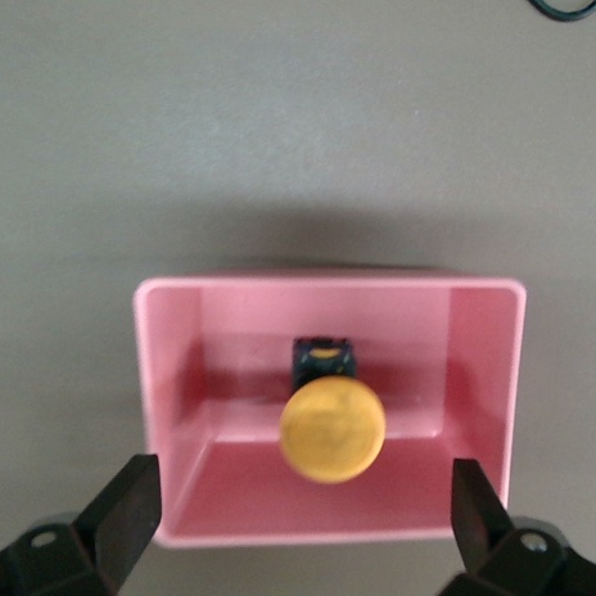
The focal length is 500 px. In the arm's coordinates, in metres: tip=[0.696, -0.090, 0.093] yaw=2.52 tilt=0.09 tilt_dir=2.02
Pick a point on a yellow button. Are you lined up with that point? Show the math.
Yellow button: pixel (333, 421)
Spot straight below the gripper: (310, 449)
Offset right in the image ~ 0.009 m
Offset up in the image ~ 0.009 m
Image right, in the arm's axes = (cos(yaw), sin(yaw)) = (cos(2.52), sin(2.52)) = (-0.813, 0.582)
Image up, in the arm's axes = (-sin(yaw), cos(yaw)) = (-0.582, -0.813)
Move = offset right * image right + offset up * image up = 0.009 * (-0.813, 0.582) + 0.009 * (-0.582, -0.813) = (-0.013, -0.002) m
New position = tip + move = (0.696, -0.090) + (-0.013, -0.002) = (0.683, -0.092) m
Length of the move = sqrt((-0.013)**2 + (-0.002)**2) = 0.013 m
Lined up (within 0.02 m)? 0.013 < 0.02, so yes
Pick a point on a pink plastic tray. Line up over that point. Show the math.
Pink plastic tray: pixel (436, 338)
Spot straight below the gripper: (310, 449)
Offset right in the image ~ 0.069 m
Offset up in the image ~ 0.017 m
Image right, in the arm's axes = (cos(yaw), sin(yaw)) = (cos(2.52), sin(2.52)) = (-0.813, 0.582)
Image up, in the arm's axes = (-sin(yaw), cos(yaw)) = (-0.582, -0.813)
Move = offset right * image right + offset up * image up = 0.069 * (-0.813, 0.582) + 0.017 * (-0.582, -0.813) = (-0.066, 0.026) m
New position = tip + move = (0.696, -0.090) + (-0.066, 0.026) = (0.630, -0.064) m
Length of the move = sqrt((-0.066)**2 + 0.026**2) = 0.071 m
Lined up before moving (within 0.02 m)? 0.071 >= 0.02, so no
